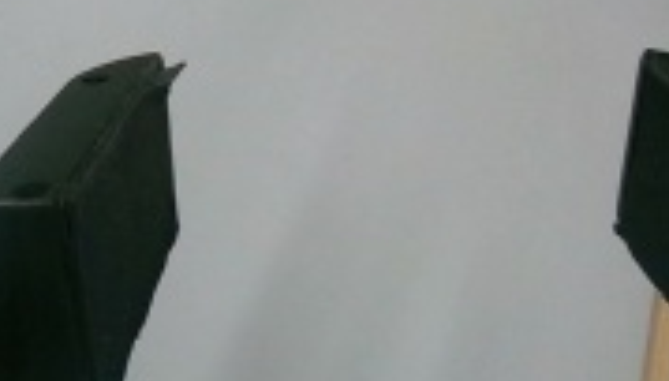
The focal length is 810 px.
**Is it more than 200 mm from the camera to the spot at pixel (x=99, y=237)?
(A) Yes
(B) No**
B

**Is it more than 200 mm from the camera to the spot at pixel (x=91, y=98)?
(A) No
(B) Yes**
A

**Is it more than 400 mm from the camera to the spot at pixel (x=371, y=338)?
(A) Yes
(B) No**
B

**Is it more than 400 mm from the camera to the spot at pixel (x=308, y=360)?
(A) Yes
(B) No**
B

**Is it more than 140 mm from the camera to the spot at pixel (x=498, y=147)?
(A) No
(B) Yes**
B

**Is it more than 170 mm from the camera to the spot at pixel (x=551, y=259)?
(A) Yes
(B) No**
A

